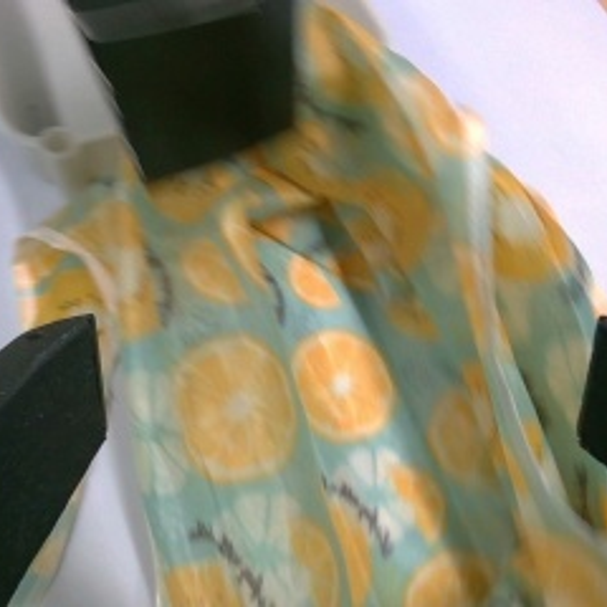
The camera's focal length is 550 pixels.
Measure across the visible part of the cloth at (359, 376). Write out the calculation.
Physical size ≈ 17.1 cm
Opposite edges: (143, 484), (583, 267)
Size in the image = √((583 − 143)² + (484 − 267)²) = 491 px
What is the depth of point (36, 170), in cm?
27.4
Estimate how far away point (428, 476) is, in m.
0.247
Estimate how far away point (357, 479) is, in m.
0.241
